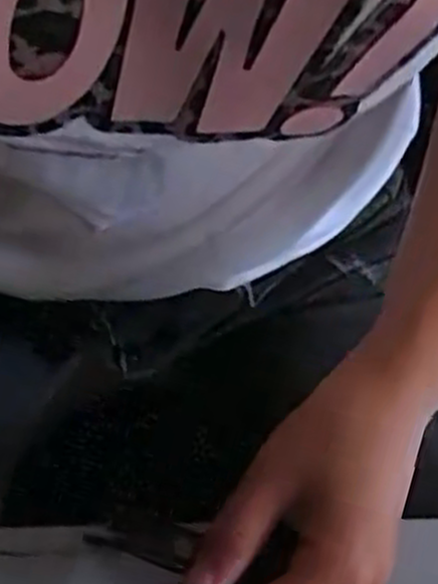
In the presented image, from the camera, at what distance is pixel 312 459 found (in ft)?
0.944

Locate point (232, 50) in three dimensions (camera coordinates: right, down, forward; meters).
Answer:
(0.004, -0.063, 0.228)

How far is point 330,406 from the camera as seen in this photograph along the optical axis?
296 mm

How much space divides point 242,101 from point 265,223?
0.471 feet

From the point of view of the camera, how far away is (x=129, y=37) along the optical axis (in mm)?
232

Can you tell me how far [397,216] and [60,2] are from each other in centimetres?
33.9

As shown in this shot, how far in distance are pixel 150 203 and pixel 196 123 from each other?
0.079 m

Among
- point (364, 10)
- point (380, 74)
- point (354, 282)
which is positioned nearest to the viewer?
point (364, 10)

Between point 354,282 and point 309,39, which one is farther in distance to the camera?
point 354,282

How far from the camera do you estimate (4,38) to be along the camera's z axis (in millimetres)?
223

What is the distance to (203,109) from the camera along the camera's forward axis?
0.244 metres

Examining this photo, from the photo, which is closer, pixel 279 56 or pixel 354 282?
pixel 279 56

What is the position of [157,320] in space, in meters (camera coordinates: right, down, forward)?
(-0.037, 0.018, 0.487)

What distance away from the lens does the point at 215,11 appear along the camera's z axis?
0.725 feet

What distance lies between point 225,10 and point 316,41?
0.025 meters

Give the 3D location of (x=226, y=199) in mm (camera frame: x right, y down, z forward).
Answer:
(3, -37, 341)

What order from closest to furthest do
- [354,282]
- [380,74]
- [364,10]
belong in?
[364,10], [380,74], [354,282]

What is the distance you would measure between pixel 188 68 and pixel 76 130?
0.040m

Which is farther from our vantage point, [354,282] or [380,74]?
[354,282]

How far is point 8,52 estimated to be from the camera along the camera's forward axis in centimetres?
22.6

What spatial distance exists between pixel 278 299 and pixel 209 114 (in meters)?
0.251

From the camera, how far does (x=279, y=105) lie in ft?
0.796

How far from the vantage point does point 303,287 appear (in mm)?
488
